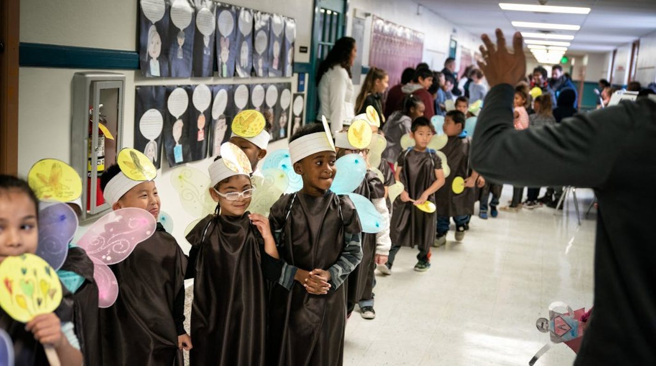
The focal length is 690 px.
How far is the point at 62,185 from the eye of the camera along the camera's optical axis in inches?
69.2

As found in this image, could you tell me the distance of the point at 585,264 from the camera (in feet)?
19.9

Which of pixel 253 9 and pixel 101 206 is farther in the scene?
pixel 253 9

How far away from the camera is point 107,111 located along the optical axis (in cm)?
348

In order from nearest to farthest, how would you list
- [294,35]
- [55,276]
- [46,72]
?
1. [55,276]
2. [46,72]
3. [294,35]

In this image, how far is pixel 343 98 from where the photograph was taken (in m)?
6.77

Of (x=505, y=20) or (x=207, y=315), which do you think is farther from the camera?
(x=505, y=20)

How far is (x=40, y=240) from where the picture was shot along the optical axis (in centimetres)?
162

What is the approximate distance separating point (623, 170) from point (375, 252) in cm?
259

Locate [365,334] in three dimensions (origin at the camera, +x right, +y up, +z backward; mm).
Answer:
(215, -878, -4020)

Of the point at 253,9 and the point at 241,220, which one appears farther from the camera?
the point at 253,9

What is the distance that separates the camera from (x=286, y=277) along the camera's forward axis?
8.50ft

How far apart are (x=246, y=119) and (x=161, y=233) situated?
1.06 meters

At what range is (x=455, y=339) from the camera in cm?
404

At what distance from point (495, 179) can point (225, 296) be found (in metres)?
1.37

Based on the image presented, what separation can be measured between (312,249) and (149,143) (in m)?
1.59

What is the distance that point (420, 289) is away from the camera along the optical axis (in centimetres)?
498

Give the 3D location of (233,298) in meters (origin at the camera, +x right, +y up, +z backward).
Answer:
(-0.34, -0.42, -2.50)

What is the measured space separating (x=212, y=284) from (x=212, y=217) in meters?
0.24

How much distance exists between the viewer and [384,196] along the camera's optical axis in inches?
152

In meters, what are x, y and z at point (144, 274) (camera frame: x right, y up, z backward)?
(-0.61, -0.31, -2.31)

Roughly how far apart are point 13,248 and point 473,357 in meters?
2.88

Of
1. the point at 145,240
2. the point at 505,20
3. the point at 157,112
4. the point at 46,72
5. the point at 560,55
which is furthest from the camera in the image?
the point at 560,55
